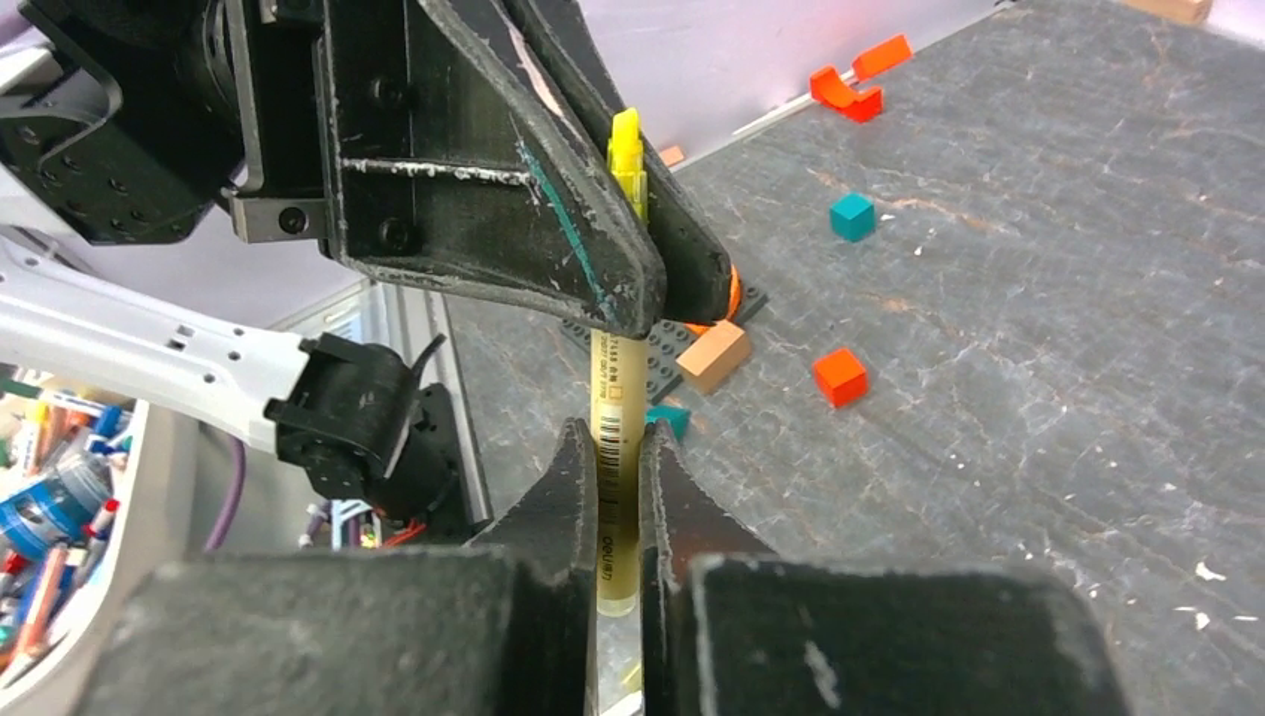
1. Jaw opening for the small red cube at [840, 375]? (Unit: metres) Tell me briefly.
Just about 0.032 m.
